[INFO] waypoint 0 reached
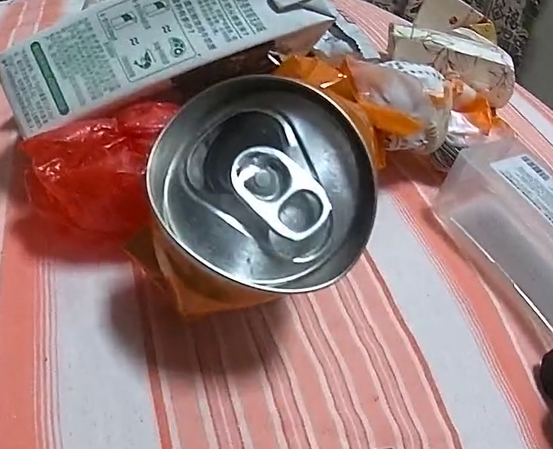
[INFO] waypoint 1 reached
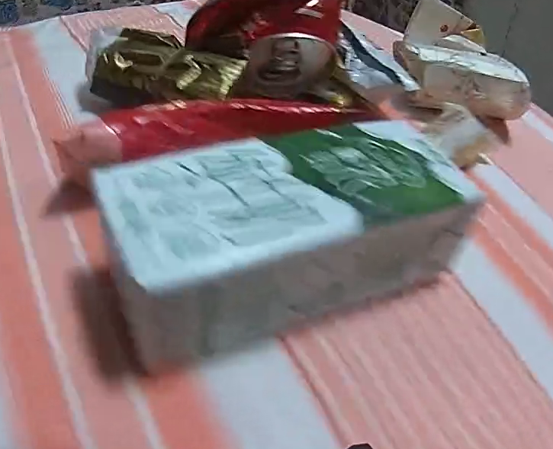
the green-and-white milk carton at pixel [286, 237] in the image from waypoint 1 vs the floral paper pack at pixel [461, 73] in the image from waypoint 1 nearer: The green-and-white milk carton
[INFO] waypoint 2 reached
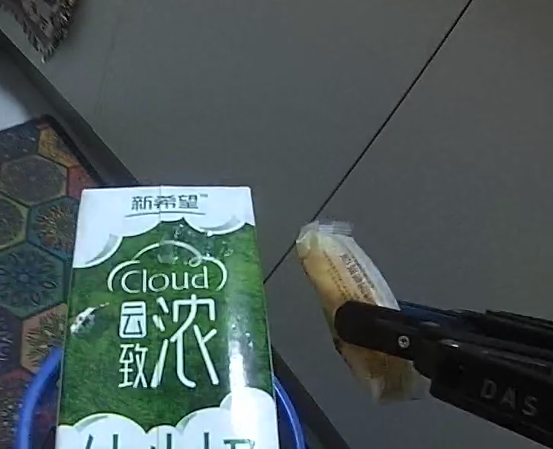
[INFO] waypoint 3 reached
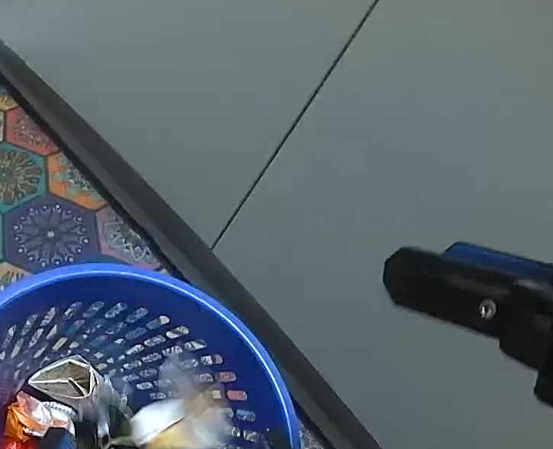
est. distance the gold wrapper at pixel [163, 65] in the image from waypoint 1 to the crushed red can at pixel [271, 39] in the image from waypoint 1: 52 millimeters
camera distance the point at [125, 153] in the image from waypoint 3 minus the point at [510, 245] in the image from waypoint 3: 232 millimeters
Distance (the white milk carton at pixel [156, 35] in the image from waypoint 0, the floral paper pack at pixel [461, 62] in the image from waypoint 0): 192 millimeters
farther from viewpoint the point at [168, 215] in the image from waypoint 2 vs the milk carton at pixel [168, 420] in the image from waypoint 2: The point at [168, 215] in the image from waypoint 2
